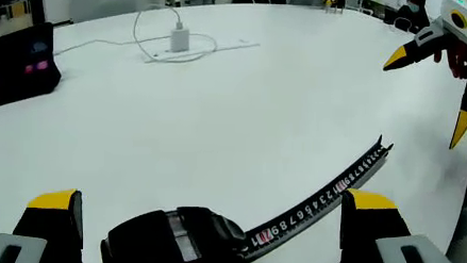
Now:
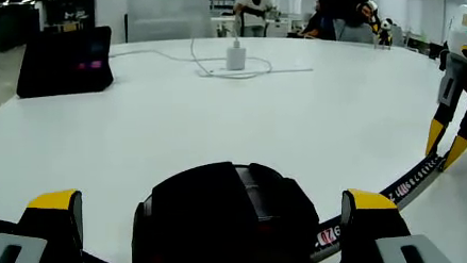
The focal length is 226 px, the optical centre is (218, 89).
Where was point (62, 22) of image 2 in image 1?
[10, 2]
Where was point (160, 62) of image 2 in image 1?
[105, 46]
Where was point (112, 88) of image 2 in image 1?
[60, 87]
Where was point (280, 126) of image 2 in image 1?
[223, 116]
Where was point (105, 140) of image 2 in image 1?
[63, 150]
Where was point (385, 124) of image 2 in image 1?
[330, 106]
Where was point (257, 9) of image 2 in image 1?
out of view
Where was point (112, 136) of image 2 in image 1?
[68, 146]
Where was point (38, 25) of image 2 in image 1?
out of view
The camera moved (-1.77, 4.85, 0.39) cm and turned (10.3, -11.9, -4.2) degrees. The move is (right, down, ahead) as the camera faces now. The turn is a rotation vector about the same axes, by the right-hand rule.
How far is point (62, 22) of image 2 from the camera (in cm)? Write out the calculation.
In image 1: (10, 2)
Lens distortion: too large to triangulate
Depth by eye ≈ 439.2 cm
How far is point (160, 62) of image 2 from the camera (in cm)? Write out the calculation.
In image 1: (105, 46)
Lens distortion: too large to triangulate
Depth by eye ≈ 64.8 cm
